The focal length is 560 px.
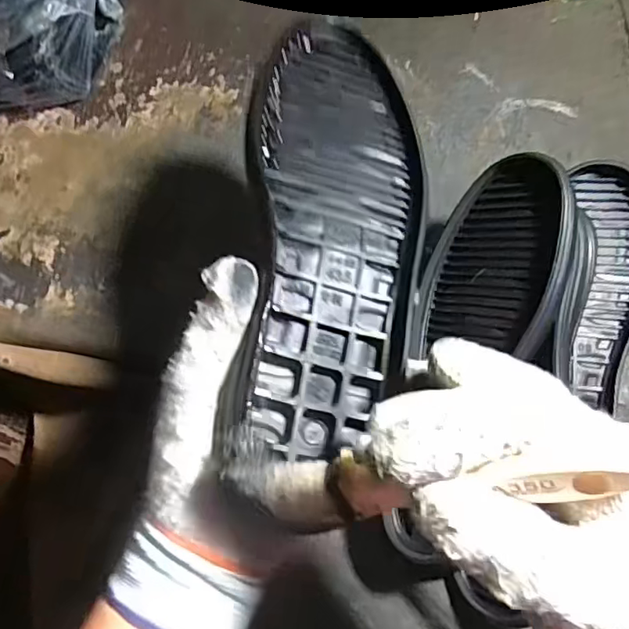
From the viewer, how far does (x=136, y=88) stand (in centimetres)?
60.7

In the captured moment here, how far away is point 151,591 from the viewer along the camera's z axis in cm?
24.8

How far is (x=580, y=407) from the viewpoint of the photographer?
23.1cm

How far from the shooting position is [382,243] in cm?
31.0

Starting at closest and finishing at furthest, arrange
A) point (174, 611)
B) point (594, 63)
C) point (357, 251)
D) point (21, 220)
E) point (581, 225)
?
point (174, 611) → point (357, 251) → point (581, 225) → point (21, 220) → point (594, 63)

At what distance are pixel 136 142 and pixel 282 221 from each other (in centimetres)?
34.6

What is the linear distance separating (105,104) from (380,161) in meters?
0.39

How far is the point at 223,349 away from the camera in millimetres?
259

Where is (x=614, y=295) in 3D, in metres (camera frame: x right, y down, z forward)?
(0.235, -0.015, 0.441)

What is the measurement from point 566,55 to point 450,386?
0.53 m

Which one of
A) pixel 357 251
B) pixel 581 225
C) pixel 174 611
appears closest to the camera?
pixel 174 611

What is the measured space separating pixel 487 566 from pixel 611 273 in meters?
0.34

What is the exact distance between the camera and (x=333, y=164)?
0.33m

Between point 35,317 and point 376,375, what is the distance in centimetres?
33.1

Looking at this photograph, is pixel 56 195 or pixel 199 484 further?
pixel 56 195

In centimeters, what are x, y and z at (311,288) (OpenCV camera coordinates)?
(-0.1, -1.3, 28.4)

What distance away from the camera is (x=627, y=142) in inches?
21.45

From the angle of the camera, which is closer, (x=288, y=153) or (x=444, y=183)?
(x=288, y=153)

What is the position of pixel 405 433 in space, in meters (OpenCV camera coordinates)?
(0.031, 0.040, 0.189)

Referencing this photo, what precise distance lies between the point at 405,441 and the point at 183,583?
133mm

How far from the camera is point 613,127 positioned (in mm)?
555

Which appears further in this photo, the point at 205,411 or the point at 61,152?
the point at 61,152

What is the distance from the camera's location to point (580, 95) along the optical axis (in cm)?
57.8
